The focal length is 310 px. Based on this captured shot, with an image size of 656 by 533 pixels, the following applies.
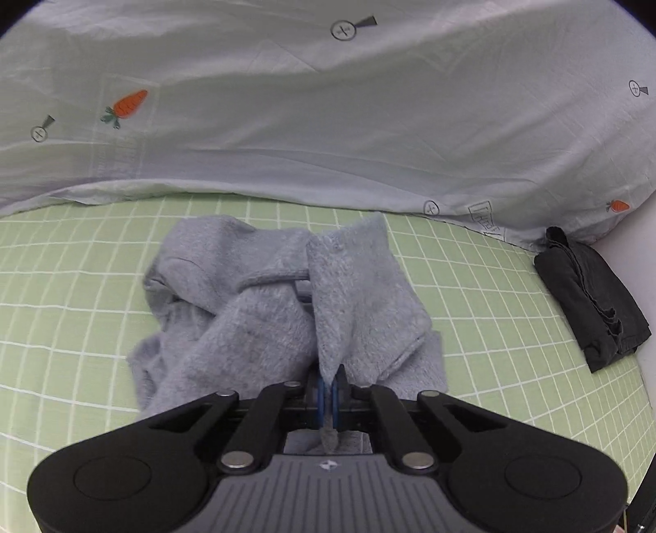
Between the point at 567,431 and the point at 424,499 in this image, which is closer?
the point at 424,499

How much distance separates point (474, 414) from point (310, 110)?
37.1cm

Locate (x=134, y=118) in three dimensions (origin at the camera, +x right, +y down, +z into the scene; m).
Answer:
(-0.247, -0.232, 0.284)

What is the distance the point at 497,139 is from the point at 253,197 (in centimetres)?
34.5

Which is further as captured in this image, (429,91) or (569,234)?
(569,234)

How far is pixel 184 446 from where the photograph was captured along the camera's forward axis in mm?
61

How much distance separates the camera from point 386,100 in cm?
31.6

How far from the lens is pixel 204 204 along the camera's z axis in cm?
33.8

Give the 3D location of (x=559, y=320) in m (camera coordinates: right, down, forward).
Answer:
(0.359, 0.032, 0.373)

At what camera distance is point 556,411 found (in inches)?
10.90

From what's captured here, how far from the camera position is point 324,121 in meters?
0.341

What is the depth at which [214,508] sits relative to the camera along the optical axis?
44mm

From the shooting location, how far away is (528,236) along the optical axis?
45.4 cm

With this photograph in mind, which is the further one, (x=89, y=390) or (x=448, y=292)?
(x=448, y=292)

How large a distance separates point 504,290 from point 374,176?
0.793 ft

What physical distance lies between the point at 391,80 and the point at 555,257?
1.253 ft

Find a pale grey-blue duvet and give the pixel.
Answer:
(328,123)

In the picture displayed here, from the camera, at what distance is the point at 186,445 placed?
0.202 feet

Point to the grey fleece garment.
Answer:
[263,312]
